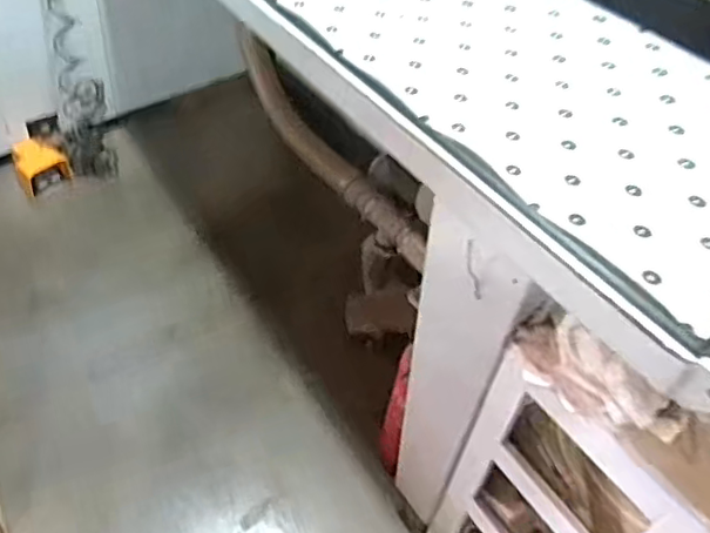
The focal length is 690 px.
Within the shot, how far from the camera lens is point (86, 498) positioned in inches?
54.29

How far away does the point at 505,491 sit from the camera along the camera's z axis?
1251 mm

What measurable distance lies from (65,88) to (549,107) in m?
1.41

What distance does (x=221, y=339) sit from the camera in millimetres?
1643

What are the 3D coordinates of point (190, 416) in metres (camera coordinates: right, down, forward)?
(-0.374, 0.333, 1.578)

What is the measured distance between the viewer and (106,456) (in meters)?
1.42

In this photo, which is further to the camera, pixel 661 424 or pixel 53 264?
pixel 53 264

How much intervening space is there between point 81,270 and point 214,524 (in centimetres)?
77.8

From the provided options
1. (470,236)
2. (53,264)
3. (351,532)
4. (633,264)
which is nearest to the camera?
(633,264)

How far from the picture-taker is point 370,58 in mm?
1020

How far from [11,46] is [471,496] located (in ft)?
5.09

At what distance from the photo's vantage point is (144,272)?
1684mm

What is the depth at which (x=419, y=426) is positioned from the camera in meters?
1.31

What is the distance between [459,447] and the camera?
4.017 feet

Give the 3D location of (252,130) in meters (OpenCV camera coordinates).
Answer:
(-0.283, -0.376, 1.876)

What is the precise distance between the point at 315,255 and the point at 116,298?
1.721 ft

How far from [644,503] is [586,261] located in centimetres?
30.1

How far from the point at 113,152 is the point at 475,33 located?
1261mm

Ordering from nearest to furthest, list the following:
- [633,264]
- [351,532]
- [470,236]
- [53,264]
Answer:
1. [633,264]
2. [470,236]
3. [351,532]
4. [53,264]

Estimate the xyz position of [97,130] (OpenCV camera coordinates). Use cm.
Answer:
(-76.8, -40.2, 194.7)

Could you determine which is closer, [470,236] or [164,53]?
[470,236]

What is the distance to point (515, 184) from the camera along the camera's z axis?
0.89 m
